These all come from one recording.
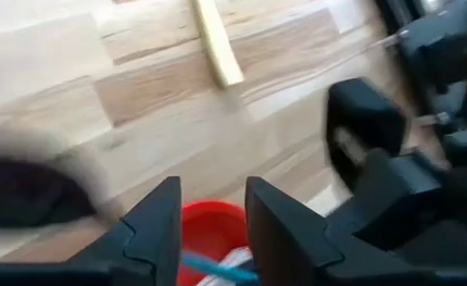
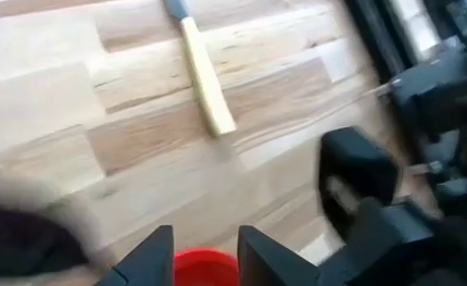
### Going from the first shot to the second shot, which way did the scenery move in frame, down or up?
down

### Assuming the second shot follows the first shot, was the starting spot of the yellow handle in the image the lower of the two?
no

